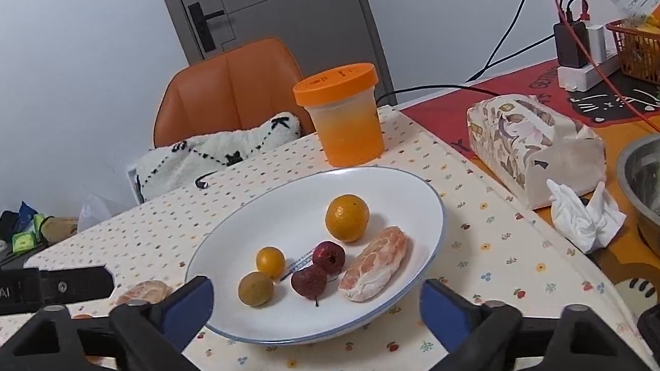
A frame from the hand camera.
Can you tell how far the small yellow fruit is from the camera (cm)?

31.1 cm

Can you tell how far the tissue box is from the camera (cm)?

26.4 cm

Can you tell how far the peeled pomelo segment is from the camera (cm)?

25.6 cm

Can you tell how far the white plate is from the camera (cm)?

36.6 cm

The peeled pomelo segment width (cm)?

2.9 cm

